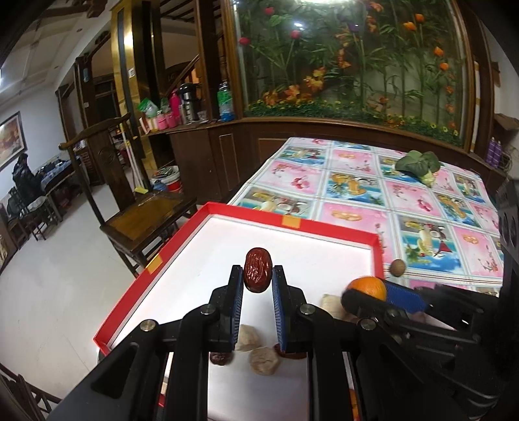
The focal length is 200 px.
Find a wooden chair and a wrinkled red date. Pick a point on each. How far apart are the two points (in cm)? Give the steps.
Wooden chair: at (143, 214), depth ≈ 87.7 cm
Wrinkled red date: at (257, 269), depth ≈ 11.4 cm
Offset across the image ≈ 56.8 cm
Depth offset = 87.7 − 11.4 = 76.3 cm
Total distance = √(offset across the image² + depth offset²) = √(56.8² + 76.3²) = 95.1 cm
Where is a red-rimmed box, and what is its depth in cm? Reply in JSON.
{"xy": [292, 223], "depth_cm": 27.4}
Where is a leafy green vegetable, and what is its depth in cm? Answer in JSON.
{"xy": [418, 165], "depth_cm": 38.3}
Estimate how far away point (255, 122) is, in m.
1.31
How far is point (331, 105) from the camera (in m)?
1.14
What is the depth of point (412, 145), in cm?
96.6
